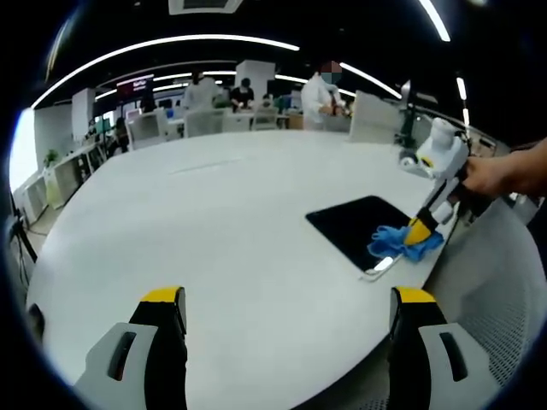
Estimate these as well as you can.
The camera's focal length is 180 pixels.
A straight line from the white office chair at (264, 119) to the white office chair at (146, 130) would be 206.6 centimetres long.
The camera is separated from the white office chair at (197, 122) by 159.0 centimetres.
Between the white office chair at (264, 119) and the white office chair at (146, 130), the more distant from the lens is the white office chair at (264, 119).
